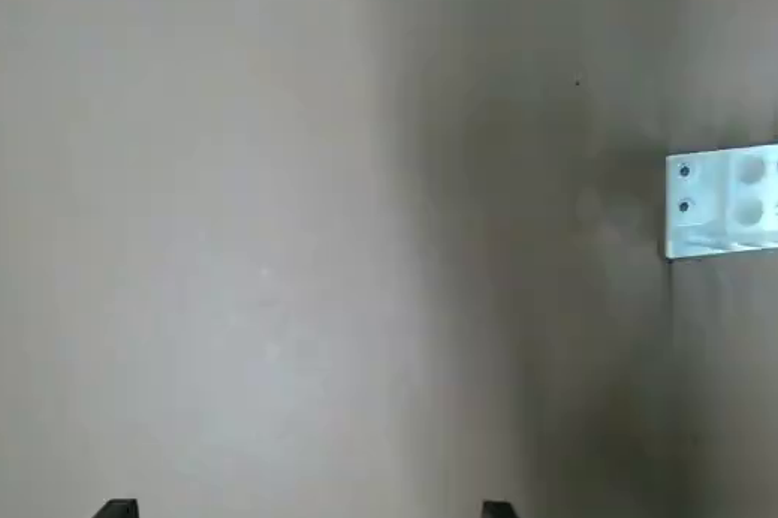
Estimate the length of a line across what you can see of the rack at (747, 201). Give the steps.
True size: about 9.8 cm
Edges: (736, 149), (748, 250)
Apparent size = sqrt((748 - 736)^2 + (250 - 149)^2) = 102 px
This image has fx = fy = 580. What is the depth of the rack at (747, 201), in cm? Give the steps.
Depth = focal length * true size / apparent size = 580 * 9.8 / 102 = 55.7 cm
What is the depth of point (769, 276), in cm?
58.1
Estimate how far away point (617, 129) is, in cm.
54.7
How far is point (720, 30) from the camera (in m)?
0.527
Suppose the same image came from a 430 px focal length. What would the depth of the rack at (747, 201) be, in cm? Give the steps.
Depth = focal length * true size / apparent size = 430 * 9.8 / 102 = 41.3 cm
